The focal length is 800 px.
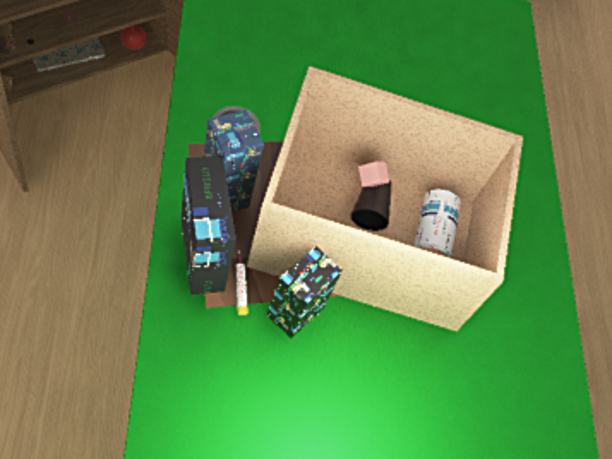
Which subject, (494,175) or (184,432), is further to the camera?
(494,175)

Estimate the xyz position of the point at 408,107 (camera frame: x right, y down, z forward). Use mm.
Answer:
(182, -217, 1410)

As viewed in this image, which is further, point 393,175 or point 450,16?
point 450,16

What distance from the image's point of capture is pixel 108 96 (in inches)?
98.80

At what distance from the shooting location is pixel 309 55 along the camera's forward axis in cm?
170.8

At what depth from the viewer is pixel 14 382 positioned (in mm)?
2056

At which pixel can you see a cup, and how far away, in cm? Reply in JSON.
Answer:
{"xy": [372, 201], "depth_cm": 147.1}

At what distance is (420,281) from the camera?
1.333 metres

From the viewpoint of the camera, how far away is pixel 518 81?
1782 millimetres

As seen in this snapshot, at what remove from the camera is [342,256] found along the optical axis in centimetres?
132.6

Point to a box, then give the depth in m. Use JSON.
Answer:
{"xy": [206, 225], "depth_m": 1.244}

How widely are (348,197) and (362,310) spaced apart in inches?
9.17

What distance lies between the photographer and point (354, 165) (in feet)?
5.208

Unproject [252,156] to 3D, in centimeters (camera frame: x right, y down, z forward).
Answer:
(-8.8, -12.1, 134.2)

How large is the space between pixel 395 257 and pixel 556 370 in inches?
16.52

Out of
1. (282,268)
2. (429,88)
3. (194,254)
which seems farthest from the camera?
(429,88)

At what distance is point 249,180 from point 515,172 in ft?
1.519

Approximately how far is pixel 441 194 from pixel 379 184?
0.408 feet

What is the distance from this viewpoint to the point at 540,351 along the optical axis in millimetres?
1470
